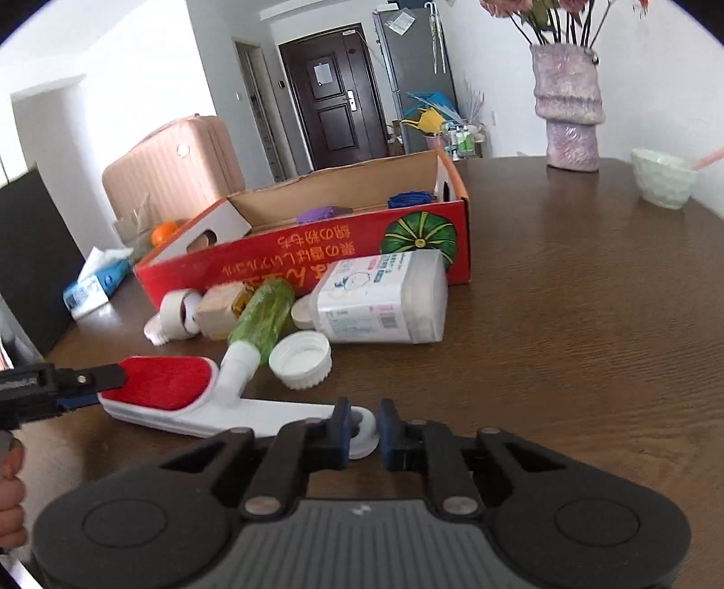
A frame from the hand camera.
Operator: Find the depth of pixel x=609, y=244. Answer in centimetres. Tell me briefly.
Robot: The z-distance from the camera to pixel x=609, y=244 is 25.9 centimetres.
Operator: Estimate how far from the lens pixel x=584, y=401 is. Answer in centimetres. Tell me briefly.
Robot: The distance from the camera to pixel x=584, y=401 is 15.0 centimetres.
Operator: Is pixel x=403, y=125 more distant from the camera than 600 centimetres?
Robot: nope
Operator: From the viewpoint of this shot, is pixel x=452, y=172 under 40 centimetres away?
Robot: yep
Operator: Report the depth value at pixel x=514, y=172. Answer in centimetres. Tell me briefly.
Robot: In camera coordinates, pixel x=514, y=172 has a depth of 48.5 centimetres.
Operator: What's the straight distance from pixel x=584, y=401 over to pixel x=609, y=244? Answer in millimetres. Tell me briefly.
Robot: Measured in 3D, the distance from pixel x=584, y=401 to pixel x=609, y=244 is 205 millimetres.
